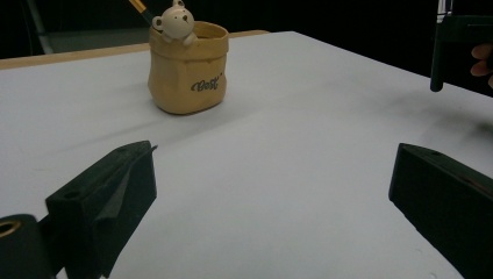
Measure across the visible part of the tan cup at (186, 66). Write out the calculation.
Physical size ≈ 7.3 cm
Endpoints: (151, 65), (224, 69)
Size in pixels = √((224 - 151)² + (69 - 65)²) = 73 px
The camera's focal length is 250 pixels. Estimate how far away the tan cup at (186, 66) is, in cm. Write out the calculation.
Distance from the camera = focal length · physical size / size in pixels = 250 · 7.3 / 73 = 25.0 cm
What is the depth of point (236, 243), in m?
0.157
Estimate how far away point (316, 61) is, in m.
0.466
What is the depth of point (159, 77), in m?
0.246
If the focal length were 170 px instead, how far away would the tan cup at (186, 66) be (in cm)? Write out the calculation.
Distance from the camera = focal length · physical size / size in pixels = 170 · 7.3 / 73 = 17.0 cm
